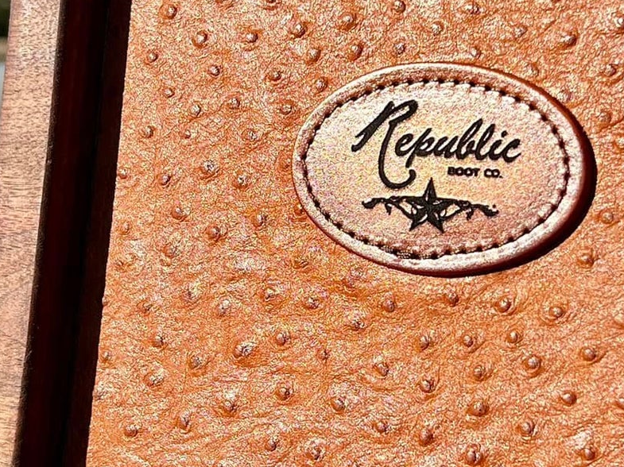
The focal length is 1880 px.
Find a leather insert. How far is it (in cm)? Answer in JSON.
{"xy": [567, 340], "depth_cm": 42.6}
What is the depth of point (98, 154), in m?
0.481
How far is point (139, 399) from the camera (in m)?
0.470
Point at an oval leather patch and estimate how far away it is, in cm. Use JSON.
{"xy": [441, 167], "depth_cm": 43.8}
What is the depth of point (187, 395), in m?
0.464
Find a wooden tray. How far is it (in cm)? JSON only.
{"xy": [481, 176], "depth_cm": 43.3}
